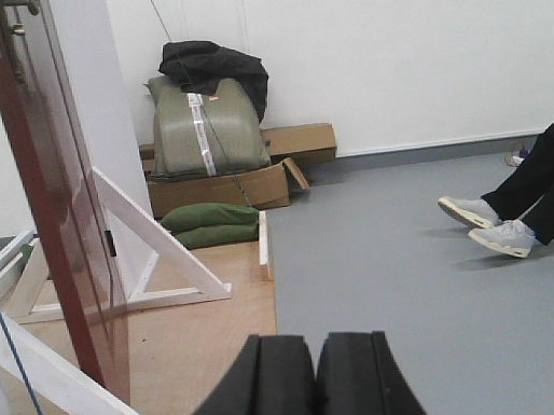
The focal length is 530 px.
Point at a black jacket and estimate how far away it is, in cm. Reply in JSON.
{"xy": [215, 65], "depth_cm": 294.8}
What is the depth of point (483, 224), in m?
2.372
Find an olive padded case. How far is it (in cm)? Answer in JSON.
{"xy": [209, 123], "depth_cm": 287.8}
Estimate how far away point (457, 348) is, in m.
1.669
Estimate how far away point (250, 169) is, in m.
2.932
